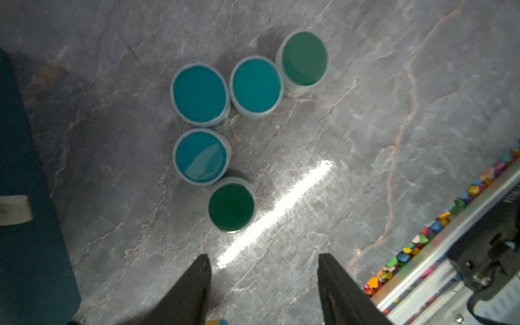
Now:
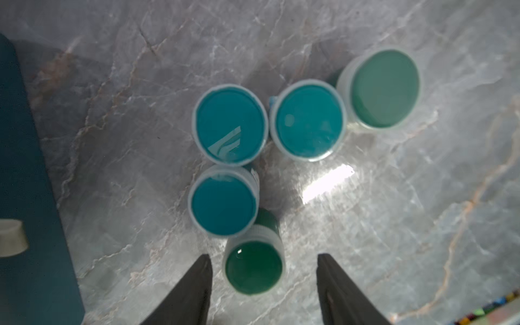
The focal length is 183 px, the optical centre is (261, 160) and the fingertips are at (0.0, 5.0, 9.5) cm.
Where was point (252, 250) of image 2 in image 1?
[228, 191]
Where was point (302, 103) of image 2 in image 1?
[249, 72]
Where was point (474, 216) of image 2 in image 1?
[398, 156]
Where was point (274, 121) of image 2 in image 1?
[232, 88]
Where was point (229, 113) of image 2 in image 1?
[198, 84]
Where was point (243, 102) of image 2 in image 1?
[207, 75]
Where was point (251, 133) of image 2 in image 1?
[216, 98]
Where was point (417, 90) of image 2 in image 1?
[326, 55]
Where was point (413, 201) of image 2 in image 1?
[353, 150]
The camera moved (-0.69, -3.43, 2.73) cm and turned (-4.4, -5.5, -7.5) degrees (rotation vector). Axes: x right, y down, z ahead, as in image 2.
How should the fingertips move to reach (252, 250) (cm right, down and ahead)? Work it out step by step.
Same point in image 1: (228, 191)
Lens distortion: small
With the camera's turn undone = (228, 191) rotated by (4.4, 5.5, 7.5) degrees = (243, 173)
Shift in y = 173 - 250 = -77 px
Pixels from centre = 173 - 160 = 13 px
Depth = (focal length · move down - pixels from centre · move ahead) / shift = (183 · (-3.43) - 13 · 2.73) / (-77) = (-627.69 - 35.49) / (-77) = -663.18 / (-77) = 8.6 cm
Right of the camera ≈ -0.4 cm
Down from the camera ≈ 4.0 cm
From the fingertips = (right, down, depth) - fingertips = (-0.4, 4.0, 8.6) - (0.0, 5.0, 9.5) = (-0.4, -1.0, -0.9) cm
Between the fingers? maybe
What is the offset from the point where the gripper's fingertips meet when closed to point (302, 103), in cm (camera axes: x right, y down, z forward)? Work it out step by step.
Same point in image 1: (249, 72)
Lens distortion: small
With the camera's turn undone = (249, 72) rotated by (4.4, 5.5, 7.5) degrees = (279, 54)
Shift in y = 54 - 103 = -49 px
Pixels from centre = 54 - 160 = -106 px
Depth = (focal length · move down - pixels from centre · move ahead) / shift = (183 · (-3.43) - (-106) · 2.73) / (-49) = (-627.69 - (-289.38)) / (-49) = -338.31 / (-49) = 6.9 cm
Right of the camera ≈ 1.5 cm
Down from the camera ≈ -2.0 cm
From the fingertips = (right, down, depth) - fingertips = (1.5, -2.0, 6.9) - (0.0, 5.0, 9.5) = (1.5, -7.0, -2.6) cm
Between the fingers? no
